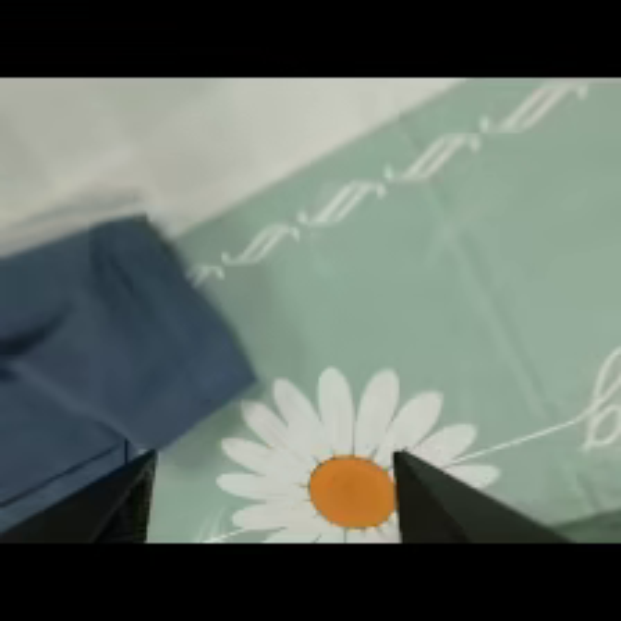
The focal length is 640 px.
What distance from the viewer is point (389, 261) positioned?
25.3cm

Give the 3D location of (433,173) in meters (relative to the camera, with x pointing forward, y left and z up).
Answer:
(0.237, -0.061, 0.064)

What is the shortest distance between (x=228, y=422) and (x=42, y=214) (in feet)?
0.41

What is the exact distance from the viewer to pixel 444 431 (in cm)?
27.6

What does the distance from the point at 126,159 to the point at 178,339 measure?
3.14 inches

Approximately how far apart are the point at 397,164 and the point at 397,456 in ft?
0.36

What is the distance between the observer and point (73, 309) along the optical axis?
0.956 ft

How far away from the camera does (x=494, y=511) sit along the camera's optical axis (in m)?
0.15

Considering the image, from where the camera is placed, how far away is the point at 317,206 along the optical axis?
25.0 centimetres

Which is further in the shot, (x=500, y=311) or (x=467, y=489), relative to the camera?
(x=500, y=311)

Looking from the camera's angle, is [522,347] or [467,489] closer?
[467,489]

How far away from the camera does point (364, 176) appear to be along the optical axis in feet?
0.80

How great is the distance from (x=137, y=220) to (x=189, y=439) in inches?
4.20

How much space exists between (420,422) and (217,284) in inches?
4.19

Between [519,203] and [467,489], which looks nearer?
[467,489]

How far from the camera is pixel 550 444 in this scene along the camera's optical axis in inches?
10.65

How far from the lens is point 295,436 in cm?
29.2

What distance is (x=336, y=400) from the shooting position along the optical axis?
28.1 centimetres

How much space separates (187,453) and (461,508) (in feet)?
0.60

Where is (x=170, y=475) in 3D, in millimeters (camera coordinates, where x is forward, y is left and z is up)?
(318, 50, -65)

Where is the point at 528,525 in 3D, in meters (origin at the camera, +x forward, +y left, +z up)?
(0.141, -0.057, -0.040)
